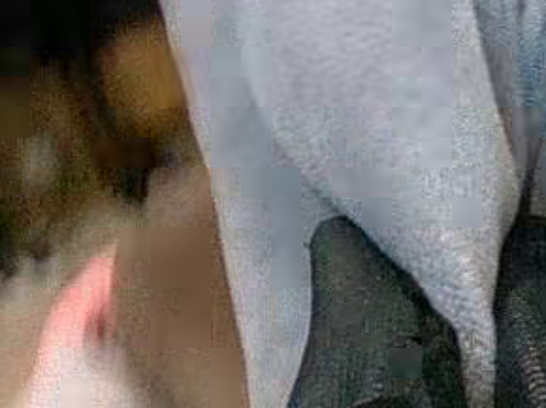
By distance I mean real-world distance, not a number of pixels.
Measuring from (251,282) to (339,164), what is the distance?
0.03m

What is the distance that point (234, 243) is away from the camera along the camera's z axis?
117 mm

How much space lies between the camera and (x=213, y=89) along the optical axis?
0.13 m

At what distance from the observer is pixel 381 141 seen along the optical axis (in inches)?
3.33

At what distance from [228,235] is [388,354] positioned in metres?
0.06

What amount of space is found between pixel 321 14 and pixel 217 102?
0.03 m

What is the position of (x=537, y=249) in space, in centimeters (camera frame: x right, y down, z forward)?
(2.8, 0.5, 7.7)

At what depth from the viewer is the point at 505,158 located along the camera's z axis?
0.08m

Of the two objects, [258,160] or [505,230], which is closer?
[505,230]

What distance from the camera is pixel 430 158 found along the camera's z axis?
0.08 m

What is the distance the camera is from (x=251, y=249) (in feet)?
0.37

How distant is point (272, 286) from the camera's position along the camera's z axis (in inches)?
4.39

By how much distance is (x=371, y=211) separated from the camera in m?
0.08

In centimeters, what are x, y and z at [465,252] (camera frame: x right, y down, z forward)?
(1.9, 0.5, 7.3)

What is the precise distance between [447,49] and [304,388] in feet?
0.13

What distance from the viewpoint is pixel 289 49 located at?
0.10 m

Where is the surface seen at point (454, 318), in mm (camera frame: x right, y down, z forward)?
(17, 11, 70)
